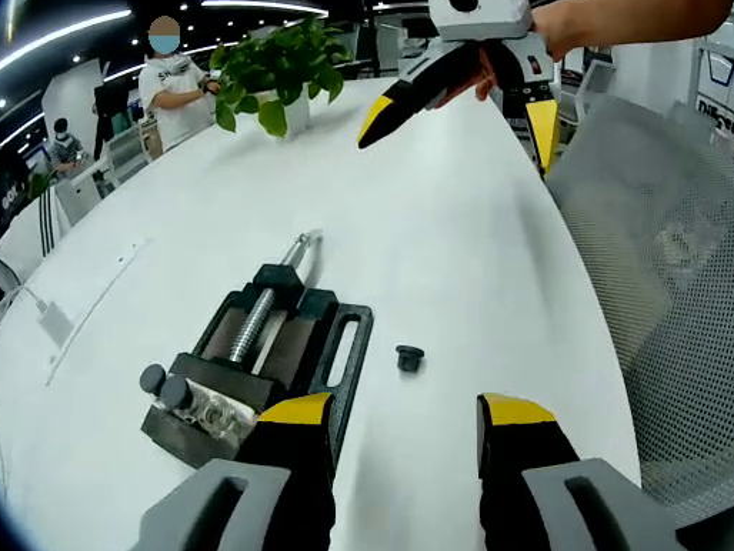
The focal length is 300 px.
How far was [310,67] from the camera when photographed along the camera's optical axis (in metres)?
0.538

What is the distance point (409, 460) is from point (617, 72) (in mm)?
2577

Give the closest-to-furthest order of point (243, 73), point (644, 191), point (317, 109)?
point (644, 191) < point (243, 73) < point (317, 109)

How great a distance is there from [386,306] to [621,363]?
0.200m

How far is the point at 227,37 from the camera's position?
13.044ft

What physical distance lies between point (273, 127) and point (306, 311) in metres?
0.545

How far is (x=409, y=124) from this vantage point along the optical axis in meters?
0.618

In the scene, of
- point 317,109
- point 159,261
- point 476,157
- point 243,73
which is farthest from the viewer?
point 317,109

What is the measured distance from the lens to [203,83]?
1110 mm

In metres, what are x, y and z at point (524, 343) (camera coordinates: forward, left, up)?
(0.186, -0.108, -0.048)

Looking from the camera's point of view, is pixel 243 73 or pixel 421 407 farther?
pixel 243 73

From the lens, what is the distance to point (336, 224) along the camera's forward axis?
32.9cm

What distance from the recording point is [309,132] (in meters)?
0.668

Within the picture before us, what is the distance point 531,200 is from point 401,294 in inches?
8.76

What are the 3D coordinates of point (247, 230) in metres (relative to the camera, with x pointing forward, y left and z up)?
(0.350, 0.148, 0.054)

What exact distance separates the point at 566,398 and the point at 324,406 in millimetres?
150

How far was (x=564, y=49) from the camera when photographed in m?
0.167

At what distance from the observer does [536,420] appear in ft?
0.262

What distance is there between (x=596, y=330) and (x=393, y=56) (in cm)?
563.6

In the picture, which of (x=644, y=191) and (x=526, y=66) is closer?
(x=526, y=66)

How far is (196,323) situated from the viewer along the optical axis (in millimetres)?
242

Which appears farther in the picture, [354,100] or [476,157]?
[354,100]

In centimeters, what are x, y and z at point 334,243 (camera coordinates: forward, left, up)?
(30.3, 3.3, 3.2)
